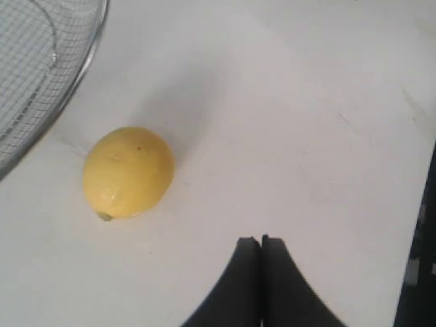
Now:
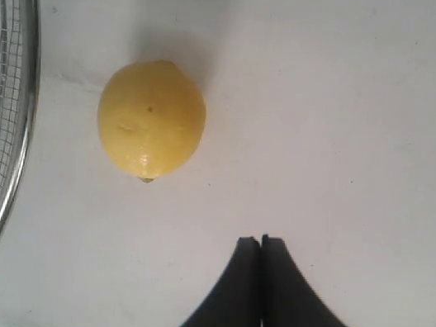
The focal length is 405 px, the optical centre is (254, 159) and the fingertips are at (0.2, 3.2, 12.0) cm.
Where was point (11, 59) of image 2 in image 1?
[32, 112]
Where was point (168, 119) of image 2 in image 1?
[150, 159]
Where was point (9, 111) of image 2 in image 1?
[9, 146]
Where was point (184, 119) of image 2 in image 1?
[160, 165]
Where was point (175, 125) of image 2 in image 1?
[153, 166]
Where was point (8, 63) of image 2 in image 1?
[27, 114]
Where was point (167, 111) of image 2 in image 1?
[150, 154]
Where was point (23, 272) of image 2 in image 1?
out of view
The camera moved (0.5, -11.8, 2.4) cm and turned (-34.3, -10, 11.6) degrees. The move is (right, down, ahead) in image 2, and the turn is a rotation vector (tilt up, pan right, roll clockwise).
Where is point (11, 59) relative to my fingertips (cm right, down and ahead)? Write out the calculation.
Match in image 1: (32, 112)
Lens distortion: small
Corrected for the turn = (32, 112) rotated by (34.3, 10, -11.6) degrees = (43, -116)
Parallax in y = -116 - 59 = -175 px
Pixels from centre = -116 - 159 = -275 px
Depth = (focal length * move down - pixels from centre * move ahead) / parallax = (405 * (-11.8) - (-275) * 2.4) / (-175) = (-4779 - (-660)) / (-175) = -4119 / (-175) = 23.5 cm
Right of the camera ~ -13.9 cm
Down from the camera ~ -5.7 cm
Offset = (right, down, depth) - fingertips = (-13.9, -5.7, 23.5) - (0.2, 3.2, 12.0) = (-14.1, -8.9, 11.5) cm
Would the fingertips close on that exact spot? no
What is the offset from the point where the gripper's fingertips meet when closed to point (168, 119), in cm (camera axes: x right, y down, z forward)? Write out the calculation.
Match in image 1: (150, 159)
Lens distortion: small
Corrected for the turn = (150, 159) rotated by (34.3, 10, -11.6) degrees = (187, -92)
Parallax in y = -92 - 119 = -211 px
Pixels from centre = -92 - 159 = -251 px
Depth = (focal length * move down - pixels from centre * move ahead) / parallax = (405 * (-11.8) - (-251) * 2.4) / (-211) = (-4779 - (-602.4)) / (-211) = -4176.6 / (-211) = 19.8 cm
Right of the camera = (x - centre x) * depth / focal length = (168 - 254) * 19.8 / 405 = -4.2 cm
Down from the camera = (y - centre y) * depth / focal length = (119 - 159) * 19.8 / 405 = -2.0 cm
Offset = (right, down, depth) - fingertips = (-4.2, -2.0, 19.8) - (0.2, 3.2, 12.0) = (-4.4, -5.2, 7.8) cm
Would the fingertips close on that exact spot? no
